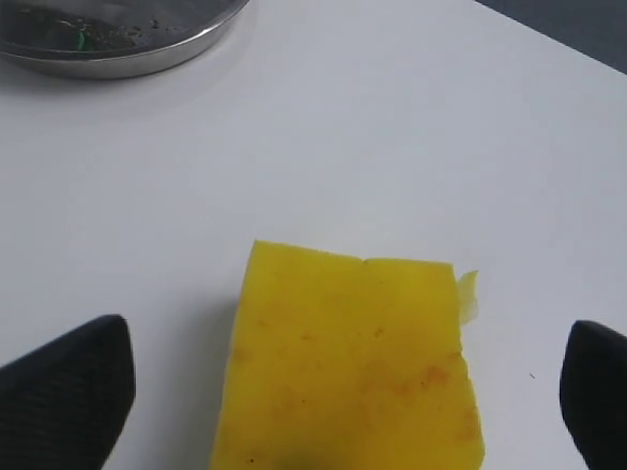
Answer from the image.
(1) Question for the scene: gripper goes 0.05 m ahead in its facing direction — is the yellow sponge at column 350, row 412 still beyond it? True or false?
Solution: true
